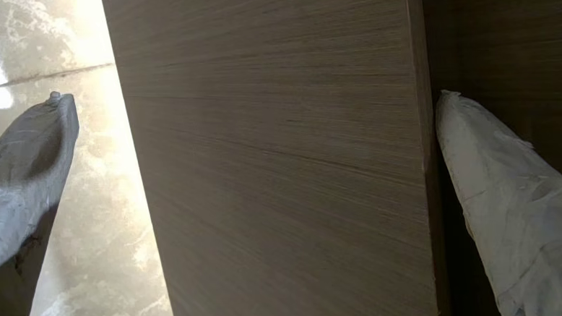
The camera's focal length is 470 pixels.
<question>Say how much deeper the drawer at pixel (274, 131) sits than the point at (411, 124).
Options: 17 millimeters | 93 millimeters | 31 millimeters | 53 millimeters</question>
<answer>53 millimeters</answer>
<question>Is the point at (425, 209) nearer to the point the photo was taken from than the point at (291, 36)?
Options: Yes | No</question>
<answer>Yes</answer>
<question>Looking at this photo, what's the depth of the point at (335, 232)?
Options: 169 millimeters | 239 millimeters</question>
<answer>169 millimeters</answer>
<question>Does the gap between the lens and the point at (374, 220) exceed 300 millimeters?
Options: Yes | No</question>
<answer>No</answer>
